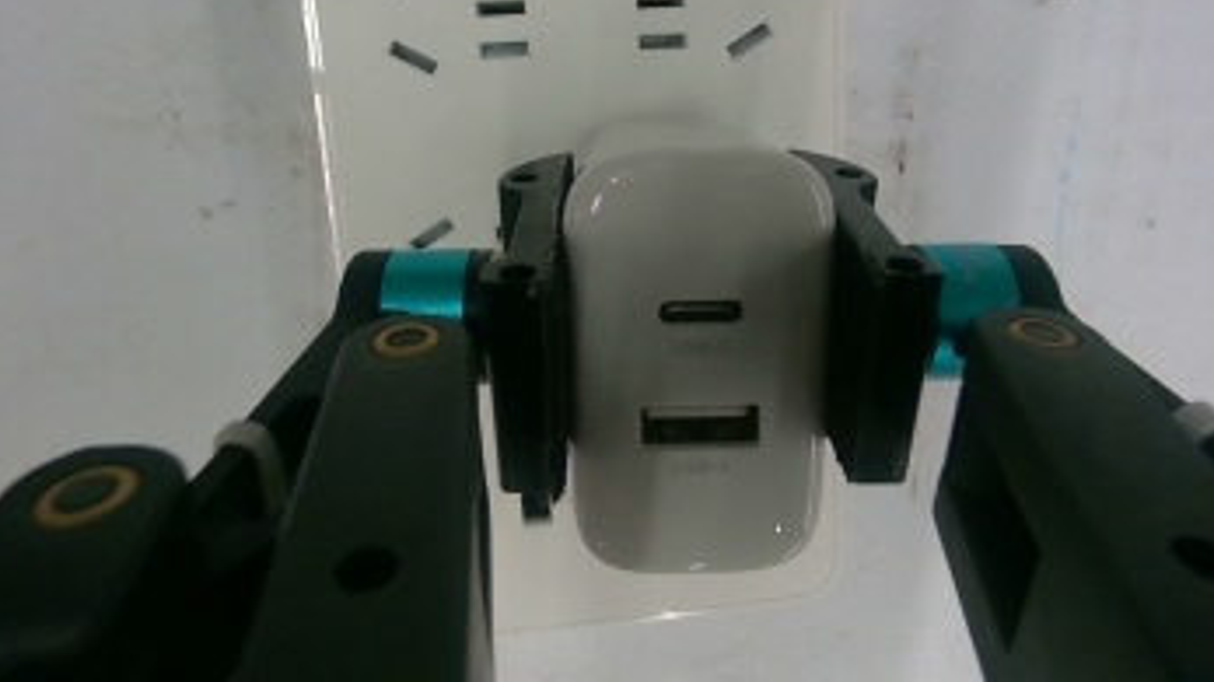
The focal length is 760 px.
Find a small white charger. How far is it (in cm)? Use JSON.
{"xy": [697, 215], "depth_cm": 9.0}
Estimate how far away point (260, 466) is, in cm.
6.9
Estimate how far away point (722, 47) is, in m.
0.123
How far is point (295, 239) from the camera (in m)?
0.151
